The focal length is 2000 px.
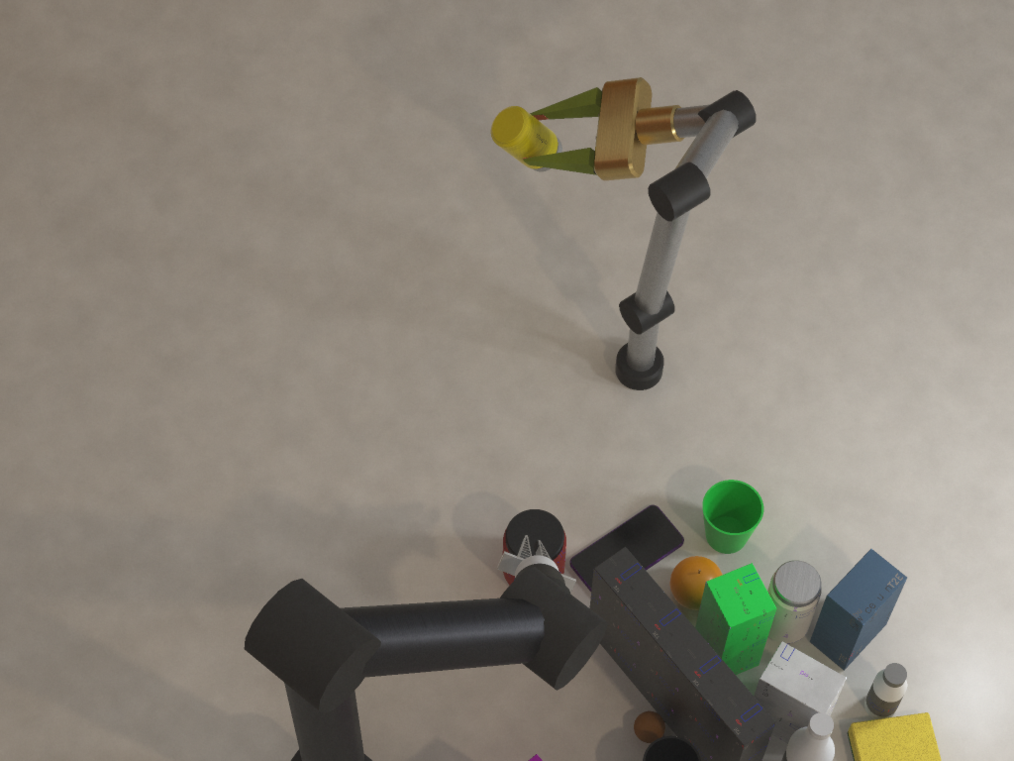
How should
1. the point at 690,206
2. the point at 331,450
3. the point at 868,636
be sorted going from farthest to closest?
the point at 331,450 > the point at 868,636 > the point at 690,206

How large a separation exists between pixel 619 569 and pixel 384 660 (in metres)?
0.515

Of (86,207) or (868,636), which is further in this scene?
(86,207)

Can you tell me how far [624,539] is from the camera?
2.863 metres

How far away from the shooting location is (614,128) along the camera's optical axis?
2793 mm

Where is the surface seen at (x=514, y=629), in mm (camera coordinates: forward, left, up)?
(2306, -9, -287)

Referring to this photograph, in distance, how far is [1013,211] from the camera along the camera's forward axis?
315.4 centimetres

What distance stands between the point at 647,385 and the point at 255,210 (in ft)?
2.247

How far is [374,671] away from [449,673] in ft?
1.907

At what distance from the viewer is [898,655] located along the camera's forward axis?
9.145ft

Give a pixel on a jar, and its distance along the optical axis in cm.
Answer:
[524,136], 283.6 cm

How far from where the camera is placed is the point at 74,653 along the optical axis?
2782mm

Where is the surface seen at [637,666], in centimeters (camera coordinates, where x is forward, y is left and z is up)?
(270.3, -17.6, -38.6)

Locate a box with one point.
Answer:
[858,608]

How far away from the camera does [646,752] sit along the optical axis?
2.610m

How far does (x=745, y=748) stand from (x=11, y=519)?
3.639 ft

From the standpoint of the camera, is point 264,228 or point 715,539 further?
point 264,228

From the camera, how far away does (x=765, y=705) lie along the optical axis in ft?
8.726

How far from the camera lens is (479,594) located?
282.9cm
